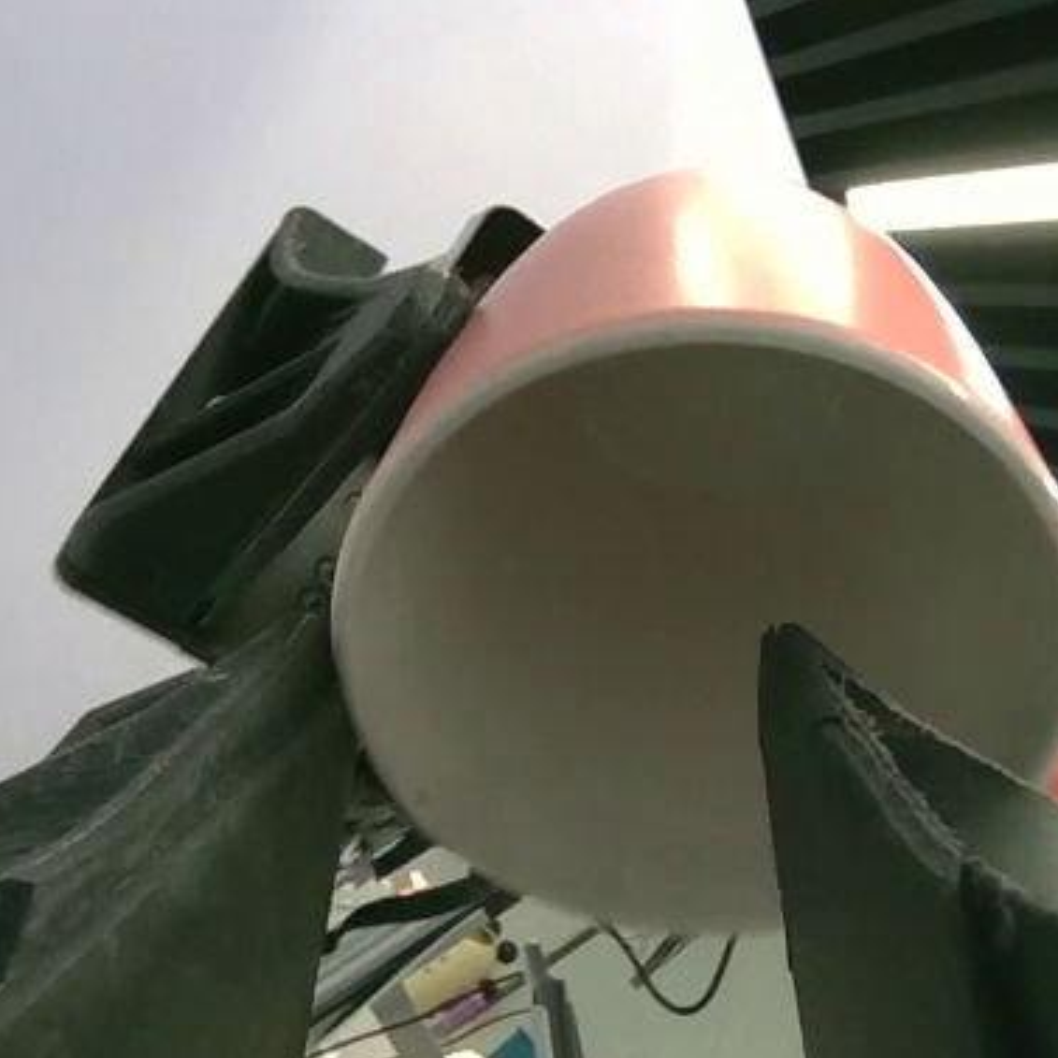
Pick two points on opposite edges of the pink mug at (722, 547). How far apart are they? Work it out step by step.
Actual size ≈ 7.6 cm
Edges: (344, 680), (1027, 441)
Apparent size = √((1027 - 344)² + (680 - 441)²) = 724 px
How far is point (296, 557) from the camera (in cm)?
21.5
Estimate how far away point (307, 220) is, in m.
0.250
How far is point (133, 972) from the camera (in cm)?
8.1
